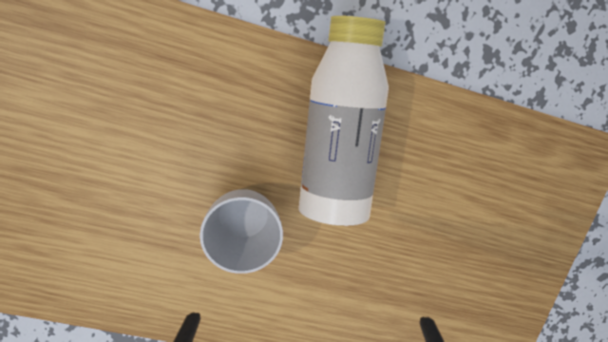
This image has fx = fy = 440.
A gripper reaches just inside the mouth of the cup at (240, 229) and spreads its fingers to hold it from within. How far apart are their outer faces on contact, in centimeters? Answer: 4 centimeters
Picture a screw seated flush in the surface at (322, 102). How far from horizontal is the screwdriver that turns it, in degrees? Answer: 39 degrees
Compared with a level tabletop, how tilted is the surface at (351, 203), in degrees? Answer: 14 degrees
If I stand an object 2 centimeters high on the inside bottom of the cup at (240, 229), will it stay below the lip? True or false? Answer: true
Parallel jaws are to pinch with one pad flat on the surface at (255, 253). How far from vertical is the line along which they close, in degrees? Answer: 80 degrees
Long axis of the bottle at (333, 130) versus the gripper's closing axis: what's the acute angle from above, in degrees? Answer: 85 degrees
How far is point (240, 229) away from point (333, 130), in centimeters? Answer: 10 centimeters
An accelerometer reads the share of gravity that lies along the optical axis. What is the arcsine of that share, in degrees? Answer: 73 degrees
